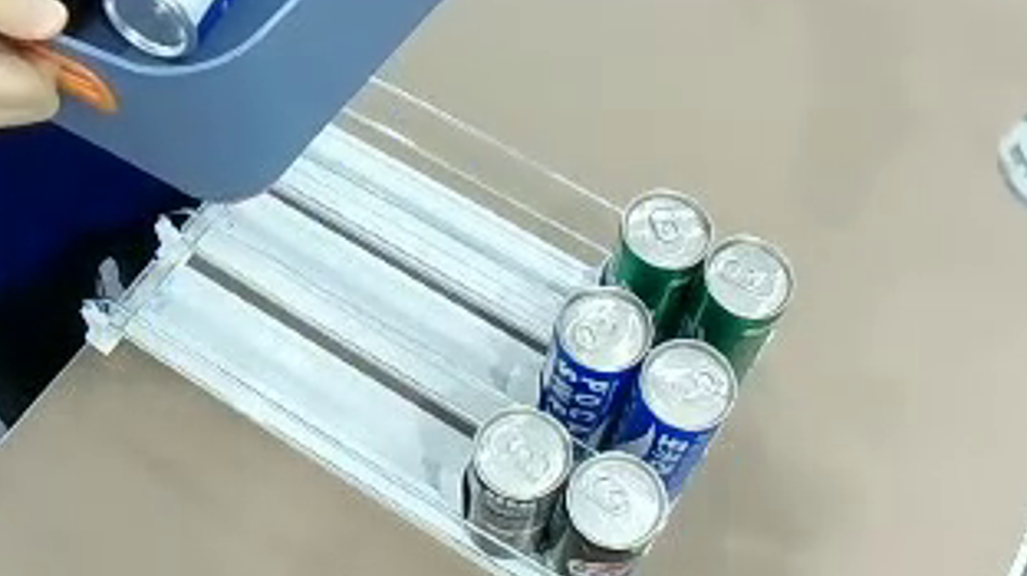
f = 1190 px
A gripper closing on the blue can at pixel (686, 386) needs an opening of about 4.8 cm.
Measured end to end, the blue can at pixel (686, 386) is approximately 7.1 cm.
